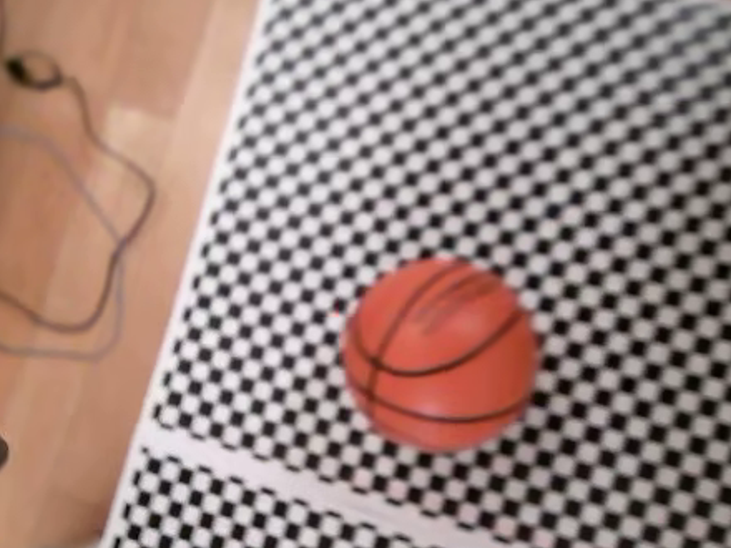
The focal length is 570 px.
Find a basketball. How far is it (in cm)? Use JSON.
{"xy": [441, 354], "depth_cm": 15.6}
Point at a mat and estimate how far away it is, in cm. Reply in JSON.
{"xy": [672, 143], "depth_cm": 20.9}
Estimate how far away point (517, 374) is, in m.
0.161
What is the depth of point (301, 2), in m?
0.233
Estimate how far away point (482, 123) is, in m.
0.219
